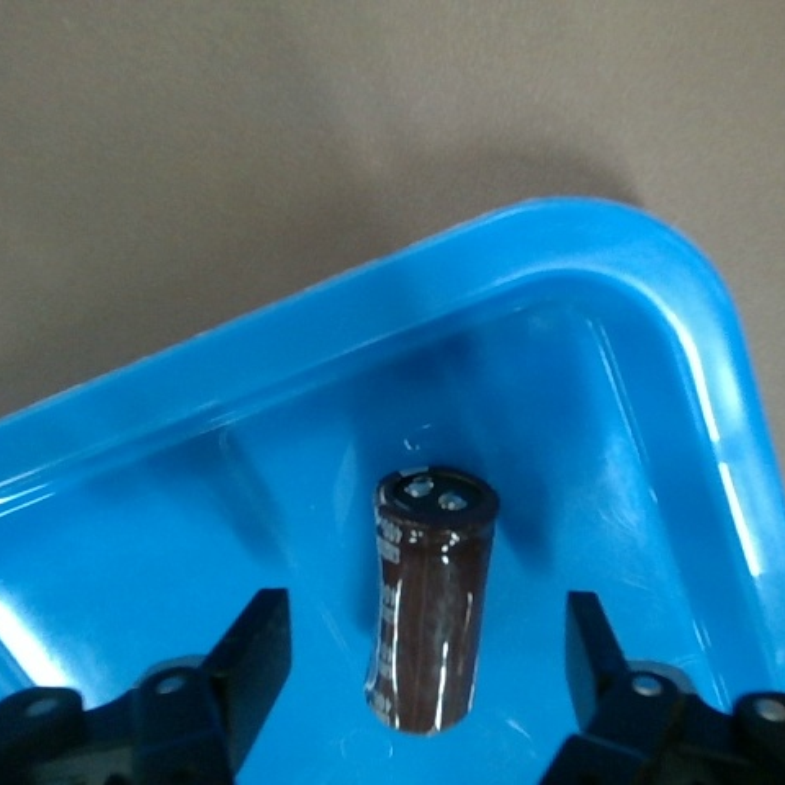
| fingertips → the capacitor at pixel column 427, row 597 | 26 millimeters |
